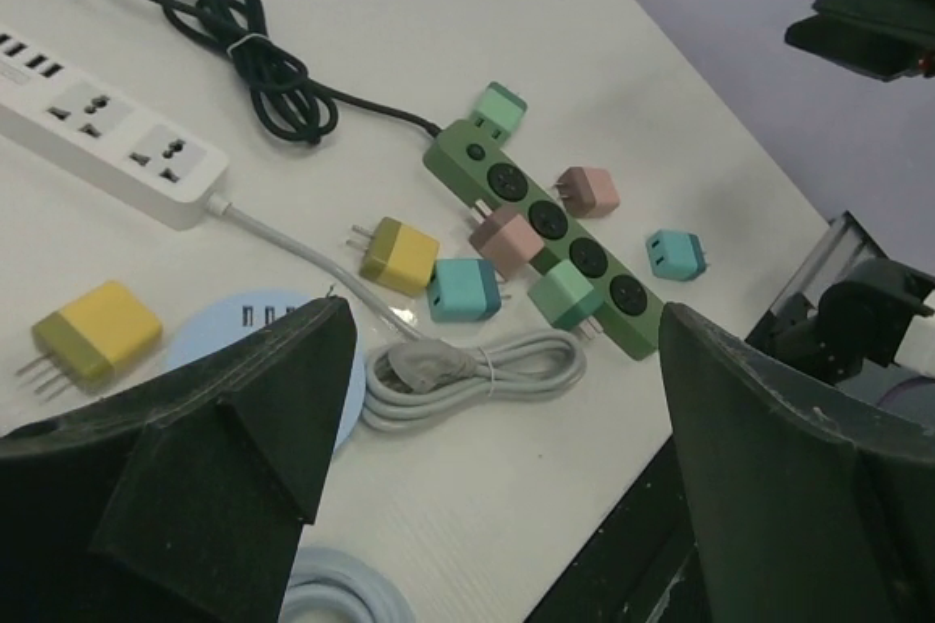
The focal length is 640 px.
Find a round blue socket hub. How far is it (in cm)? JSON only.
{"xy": [235, 316], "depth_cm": 35.5}
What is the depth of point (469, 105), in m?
0.574
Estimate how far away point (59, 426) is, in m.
0.074
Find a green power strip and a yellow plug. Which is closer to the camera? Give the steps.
Green power strip: pixel (465, 157), depth ≈ 50.1 cm
Yellow plug: pixel (400, 254), depth ≈ 43.1 cm
Comparison: 43.1 < 50.1
Closer to the camera: yellow plug
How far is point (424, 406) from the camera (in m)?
0.386
